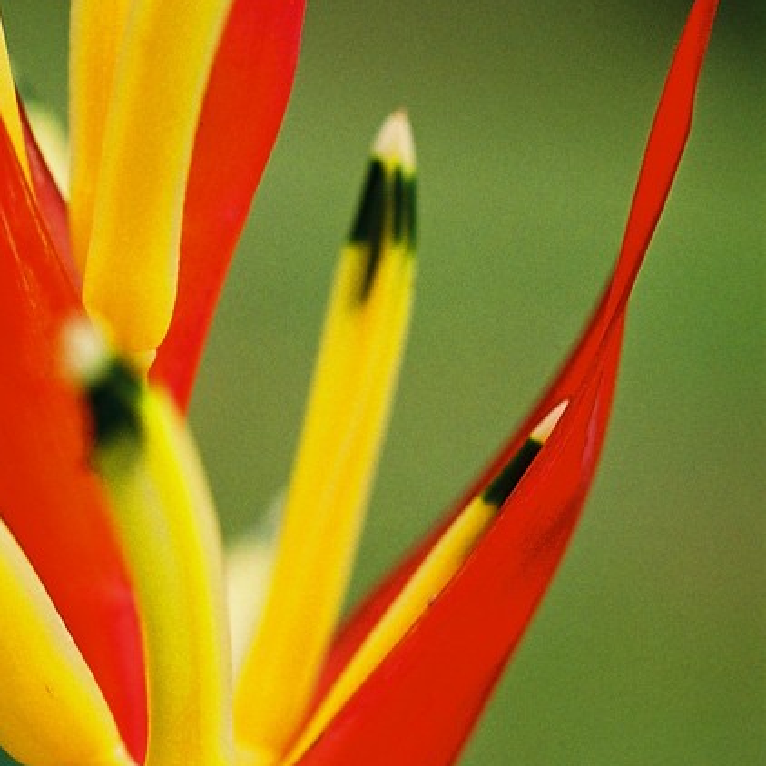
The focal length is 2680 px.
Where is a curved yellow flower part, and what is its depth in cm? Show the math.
Location: (333, 451)
Opposite edges: (262, 761), (403, 118)
Size in the image = √((403 - 262)² + (761 - 118)²) = 658 px
Physical size ≈ 3.9 cm
Depth = focal length · physical size / size in the image = 2680 · 3.9 / 658 = 15.9 cm
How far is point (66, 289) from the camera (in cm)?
14.5
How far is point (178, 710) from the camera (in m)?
0.14
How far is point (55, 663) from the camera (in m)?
0.14
